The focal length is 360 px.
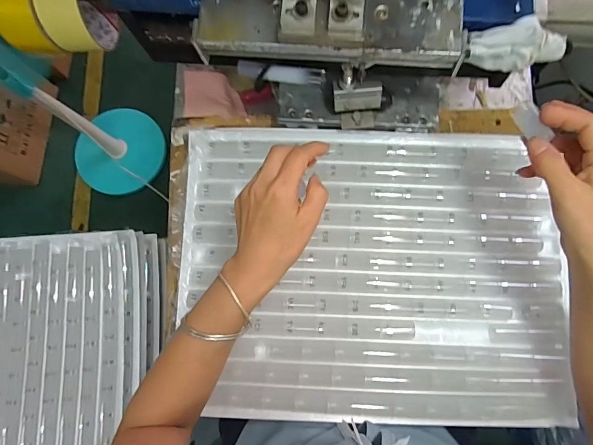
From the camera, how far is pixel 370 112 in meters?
0.444

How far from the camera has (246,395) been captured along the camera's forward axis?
1.334 ft

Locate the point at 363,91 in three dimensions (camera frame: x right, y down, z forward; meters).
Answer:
(0.078, -0.146, 0.413)

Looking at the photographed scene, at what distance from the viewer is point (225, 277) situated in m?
0.314

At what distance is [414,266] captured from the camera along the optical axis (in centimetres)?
40.8

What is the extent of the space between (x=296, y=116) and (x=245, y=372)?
0.312 metres

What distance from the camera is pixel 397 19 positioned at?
1.146ft

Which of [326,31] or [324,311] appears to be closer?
[326,31]

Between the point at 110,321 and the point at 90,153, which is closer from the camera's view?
the point at 110,321

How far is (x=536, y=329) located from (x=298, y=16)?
0.410 m

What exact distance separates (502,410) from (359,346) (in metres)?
0.174

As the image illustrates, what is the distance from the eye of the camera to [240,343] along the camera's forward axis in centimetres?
41.7

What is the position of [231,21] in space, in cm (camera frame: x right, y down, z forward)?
(-5.8, -18.5, 36.0)

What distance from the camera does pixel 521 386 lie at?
0.367 meters

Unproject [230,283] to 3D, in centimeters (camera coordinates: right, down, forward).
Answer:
(-5.4, 5.2, 30.8)

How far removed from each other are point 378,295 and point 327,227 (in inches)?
3.93

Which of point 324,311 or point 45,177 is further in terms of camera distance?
point 45,177

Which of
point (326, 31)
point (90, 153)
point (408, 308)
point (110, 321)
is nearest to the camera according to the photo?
point (326, 31)

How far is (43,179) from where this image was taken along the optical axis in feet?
4.070

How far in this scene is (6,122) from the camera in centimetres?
113.0

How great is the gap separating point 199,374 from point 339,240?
0.676 feet

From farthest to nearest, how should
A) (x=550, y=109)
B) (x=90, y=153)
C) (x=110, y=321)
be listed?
(x=90, y=153), (x=110, y=321), (x=550, y=109)

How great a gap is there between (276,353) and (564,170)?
33.2 centimetres
